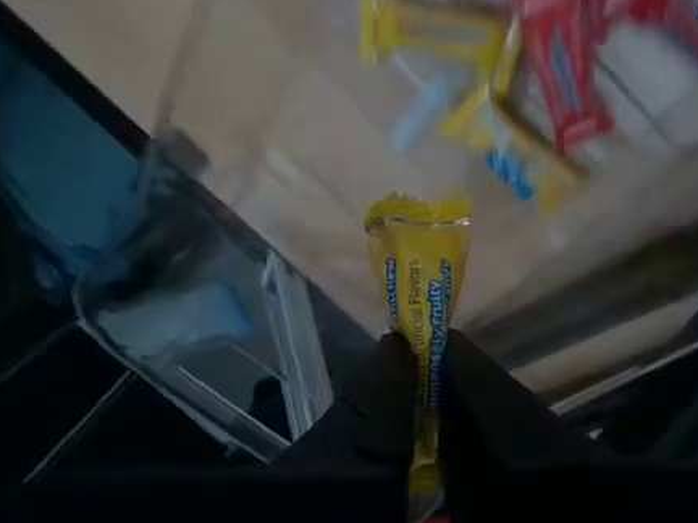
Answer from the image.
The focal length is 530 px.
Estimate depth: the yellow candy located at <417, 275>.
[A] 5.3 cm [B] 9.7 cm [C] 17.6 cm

B

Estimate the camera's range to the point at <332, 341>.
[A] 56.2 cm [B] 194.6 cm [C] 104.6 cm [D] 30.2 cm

D

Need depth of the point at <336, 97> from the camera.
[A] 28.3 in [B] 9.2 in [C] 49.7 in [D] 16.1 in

B

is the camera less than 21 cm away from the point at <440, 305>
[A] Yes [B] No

A

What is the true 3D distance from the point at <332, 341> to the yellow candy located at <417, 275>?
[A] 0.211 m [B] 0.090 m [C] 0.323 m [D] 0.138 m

A

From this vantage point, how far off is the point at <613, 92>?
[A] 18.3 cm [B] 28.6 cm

A

